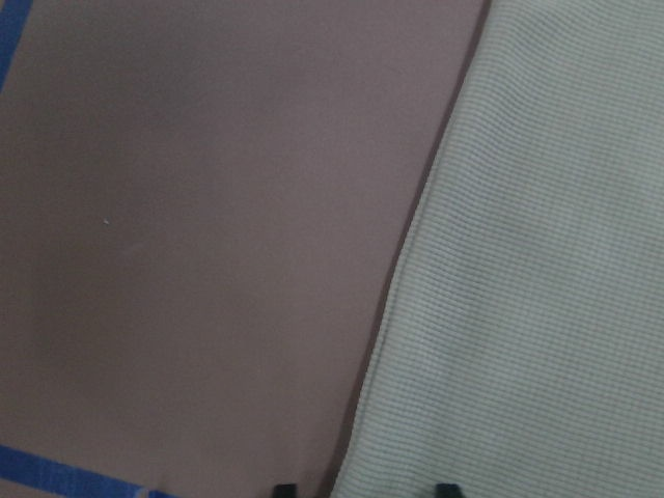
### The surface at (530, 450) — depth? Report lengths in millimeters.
About 154 millimeters.

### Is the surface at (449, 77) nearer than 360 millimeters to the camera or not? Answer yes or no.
Yes.

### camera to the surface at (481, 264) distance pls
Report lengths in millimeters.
About 161 millimeters.

